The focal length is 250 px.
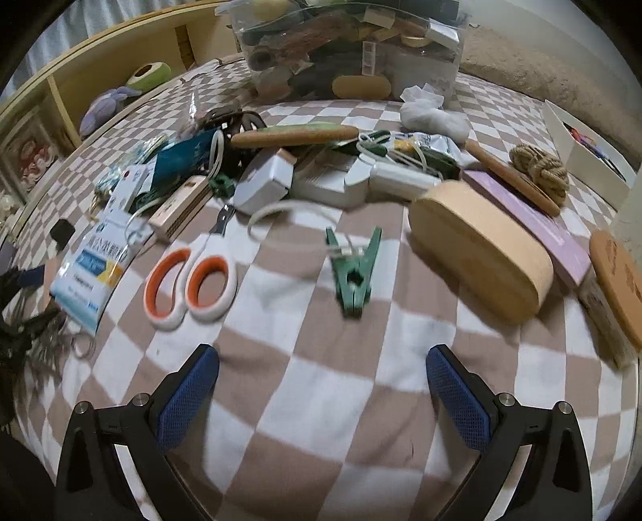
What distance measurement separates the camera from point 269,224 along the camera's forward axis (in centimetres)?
15.5

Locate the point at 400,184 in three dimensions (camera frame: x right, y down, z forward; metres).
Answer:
(0.049, -0.058, 0.144)

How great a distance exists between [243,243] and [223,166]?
0.290 feet

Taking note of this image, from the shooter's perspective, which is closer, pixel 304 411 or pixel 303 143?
pixel 304 411

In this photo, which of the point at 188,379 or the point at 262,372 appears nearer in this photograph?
the point at 188,379

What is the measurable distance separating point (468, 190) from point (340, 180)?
0.082 metres

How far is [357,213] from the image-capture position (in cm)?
15.4

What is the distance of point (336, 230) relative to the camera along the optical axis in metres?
0.148

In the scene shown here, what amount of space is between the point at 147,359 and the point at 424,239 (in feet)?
0.553

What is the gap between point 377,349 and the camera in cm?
10.5

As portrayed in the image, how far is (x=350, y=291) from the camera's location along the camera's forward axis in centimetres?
11.4

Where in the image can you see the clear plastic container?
[353, 52]

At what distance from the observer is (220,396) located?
9.6 cm

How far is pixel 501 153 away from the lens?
0.648 ft

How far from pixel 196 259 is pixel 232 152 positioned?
9.4cm

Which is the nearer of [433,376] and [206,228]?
[433,376]

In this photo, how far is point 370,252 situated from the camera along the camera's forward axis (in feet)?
0.412

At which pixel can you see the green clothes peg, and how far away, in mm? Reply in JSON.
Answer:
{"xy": [353, 273], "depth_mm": 121}

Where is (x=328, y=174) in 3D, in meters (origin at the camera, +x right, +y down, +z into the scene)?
(0.004, -0.069, 0.159)
